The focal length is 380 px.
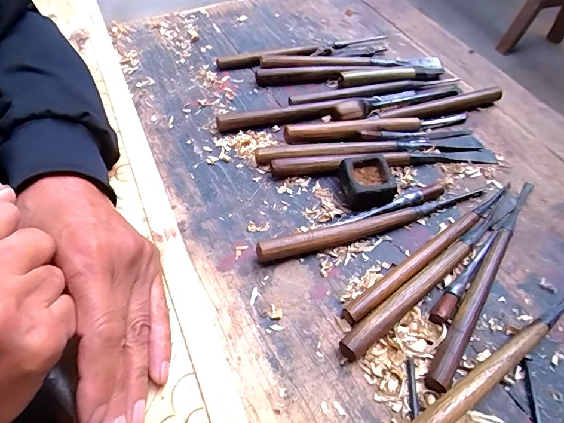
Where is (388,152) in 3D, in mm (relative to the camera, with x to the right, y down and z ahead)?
(115, -64, 410)

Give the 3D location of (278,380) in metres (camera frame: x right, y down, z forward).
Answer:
(-0.002, 0.125, 0.278)

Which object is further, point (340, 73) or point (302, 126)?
point (340, 73)

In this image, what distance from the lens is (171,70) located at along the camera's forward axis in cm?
50.0

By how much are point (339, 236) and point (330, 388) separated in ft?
0.414

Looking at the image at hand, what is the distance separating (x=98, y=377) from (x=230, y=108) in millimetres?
342

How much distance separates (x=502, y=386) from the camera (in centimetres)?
28.7

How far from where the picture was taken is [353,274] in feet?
1.099

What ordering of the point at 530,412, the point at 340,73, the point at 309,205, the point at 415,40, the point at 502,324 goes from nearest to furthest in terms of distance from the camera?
the point at 530,412 < the point at 502,324 < the point at 309,205 < the point at 340,73 < the point at 415,40

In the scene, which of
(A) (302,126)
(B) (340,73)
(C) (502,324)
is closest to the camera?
(C) (502,324)

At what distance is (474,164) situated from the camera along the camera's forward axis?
421 millimetres

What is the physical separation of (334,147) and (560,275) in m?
0.242

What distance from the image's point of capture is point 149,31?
55.5 centimetres

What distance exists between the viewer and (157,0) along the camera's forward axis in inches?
61.83

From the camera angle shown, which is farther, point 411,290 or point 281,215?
point 281,215

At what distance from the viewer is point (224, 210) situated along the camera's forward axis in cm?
36.8

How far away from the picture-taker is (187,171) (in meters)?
0.394

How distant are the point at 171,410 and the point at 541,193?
0.412 m

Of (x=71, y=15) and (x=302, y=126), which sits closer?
(x=302, y=126)

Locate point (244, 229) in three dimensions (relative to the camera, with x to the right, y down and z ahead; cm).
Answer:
(-3.5, 1.7, 35.7)

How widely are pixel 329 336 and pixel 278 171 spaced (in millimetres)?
173

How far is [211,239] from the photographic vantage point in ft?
1.137

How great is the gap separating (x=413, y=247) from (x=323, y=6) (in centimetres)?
46.0
